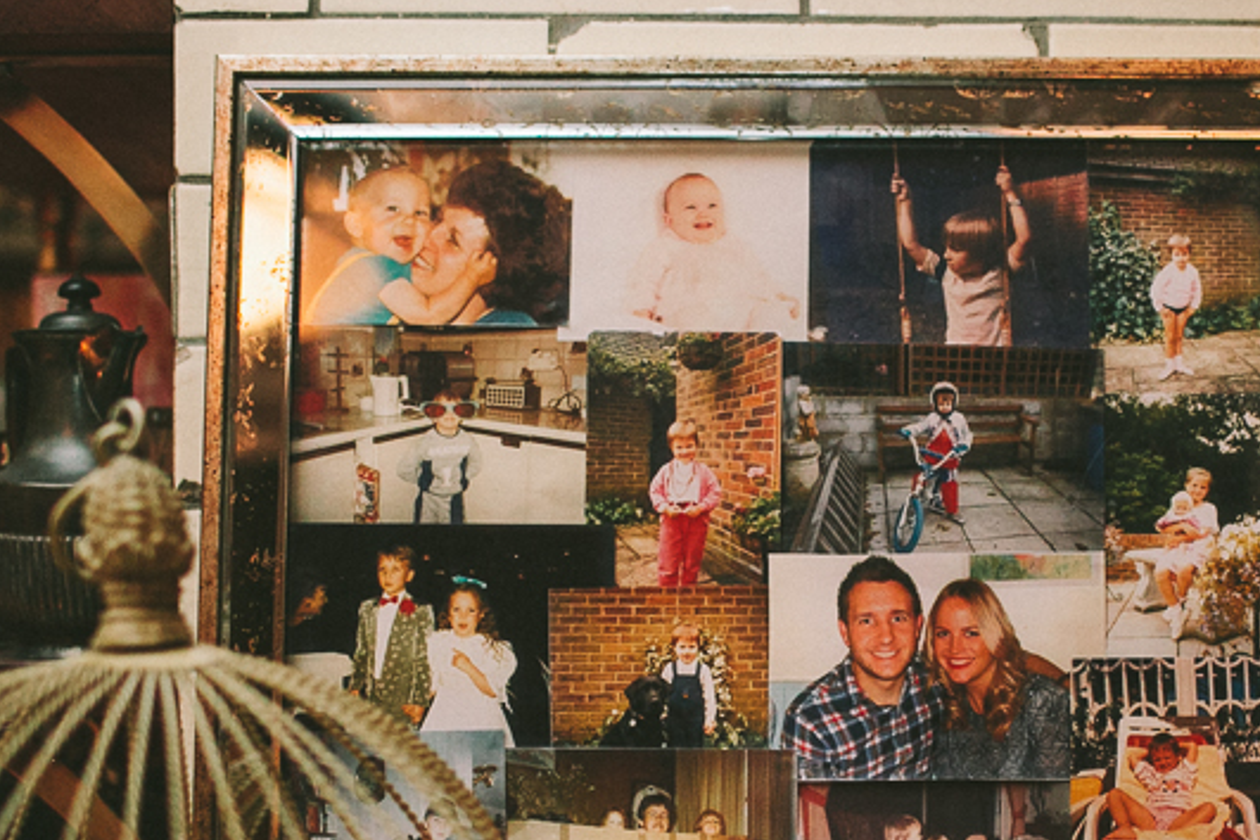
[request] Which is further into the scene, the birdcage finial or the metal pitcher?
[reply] The more distant is the metal pitcher.
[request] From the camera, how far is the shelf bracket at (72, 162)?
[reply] Approximately 832mm.
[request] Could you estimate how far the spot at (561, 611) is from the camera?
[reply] Looks like 777mm.
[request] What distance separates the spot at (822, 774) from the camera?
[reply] I'd estimate 776mm.
